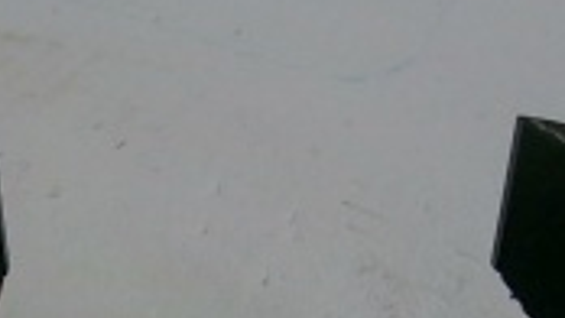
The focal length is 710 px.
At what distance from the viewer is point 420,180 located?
250mm

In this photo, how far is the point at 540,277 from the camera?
0.103 meters

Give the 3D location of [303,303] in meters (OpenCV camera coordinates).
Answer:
(0.006, 0.042, 0.207)

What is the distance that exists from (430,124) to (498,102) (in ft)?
0.104

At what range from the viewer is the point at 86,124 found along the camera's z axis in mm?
262

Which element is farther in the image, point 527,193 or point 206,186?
point 206,186

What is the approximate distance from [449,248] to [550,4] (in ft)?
0.548

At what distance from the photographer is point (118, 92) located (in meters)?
0.278

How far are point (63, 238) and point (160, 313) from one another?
4.4 cm

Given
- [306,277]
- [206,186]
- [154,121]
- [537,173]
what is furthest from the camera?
[154,121]

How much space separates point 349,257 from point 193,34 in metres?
0.139

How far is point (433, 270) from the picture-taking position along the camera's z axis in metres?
0.220

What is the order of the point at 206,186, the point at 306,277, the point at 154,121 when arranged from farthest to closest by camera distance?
the point at 154,121 > the point at 206,186 > the point at 306,277

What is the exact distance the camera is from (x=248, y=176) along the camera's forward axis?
0.246 metres

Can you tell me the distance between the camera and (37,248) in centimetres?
21.5

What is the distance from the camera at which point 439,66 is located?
0.991ft

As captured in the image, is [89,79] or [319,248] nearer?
[319,248]

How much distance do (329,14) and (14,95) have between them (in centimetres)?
14.5

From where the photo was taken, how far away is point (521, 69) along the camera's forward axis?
30.3 centimetres

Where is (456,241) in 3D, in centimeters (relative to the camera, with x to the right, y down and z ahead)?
(5.4, 2.6, 22.9)

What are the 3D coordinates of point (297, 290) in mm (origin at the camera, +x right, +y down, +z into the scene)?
(4, 39, 210)

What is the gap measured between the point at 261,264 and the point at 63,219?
0.067 m

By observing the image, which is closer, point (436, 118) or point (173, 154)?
point (173, 154)
